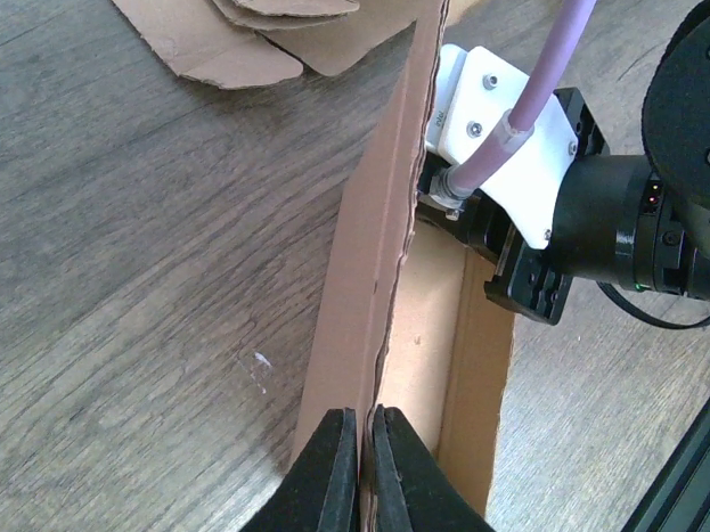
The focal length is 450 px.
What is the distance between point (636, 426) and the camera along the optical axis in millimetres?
329

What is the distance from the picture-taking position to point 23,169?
9.12 inches

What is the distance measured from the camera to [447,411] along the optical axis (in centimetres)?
27.1

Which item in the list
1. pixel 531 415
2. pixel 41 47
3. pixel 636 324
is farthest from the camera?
pixel 636 324

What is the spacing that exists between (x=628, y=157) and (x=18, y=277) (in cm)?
28.9

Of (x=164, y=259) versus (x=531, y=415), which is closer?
(x=164, y=259)

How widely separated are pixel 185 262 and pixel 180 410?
3.14 inches

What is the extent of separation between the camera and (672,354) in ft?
1.15

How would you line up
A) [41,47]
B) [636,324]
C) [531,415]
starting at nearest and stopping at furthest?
[41,47]
[531,415]
[636,324]

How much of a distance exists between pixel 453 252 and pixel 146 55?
0.711 ft

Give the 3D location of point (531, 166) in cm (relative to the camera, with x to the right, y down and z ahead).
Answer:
(7.1, -4.0, 17.8)

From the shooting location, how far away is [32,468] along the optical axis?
21.3 cm

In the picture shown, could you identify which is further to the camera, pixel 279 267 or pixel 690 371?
pixel 690 371

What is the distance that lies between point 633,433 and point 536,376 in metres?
0.10

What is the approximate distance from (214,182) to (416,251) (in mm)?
124

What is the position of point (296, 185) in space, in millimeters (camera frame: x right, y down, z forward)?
(-36, -50, 276)

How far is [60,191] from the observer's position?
0.773 feet

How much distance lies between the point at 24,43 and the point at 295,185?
16.1 cm

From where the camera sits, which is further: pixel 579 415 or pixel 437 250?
pixel 579 415

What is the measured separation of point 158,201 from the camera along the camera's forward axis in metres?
0.25

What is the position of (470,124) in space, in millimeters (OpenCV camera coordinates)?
(41, -51, 160)

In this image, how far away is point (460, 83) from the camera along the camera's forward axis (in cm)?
15.9

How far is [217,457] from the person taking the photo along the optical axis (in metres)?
0.24
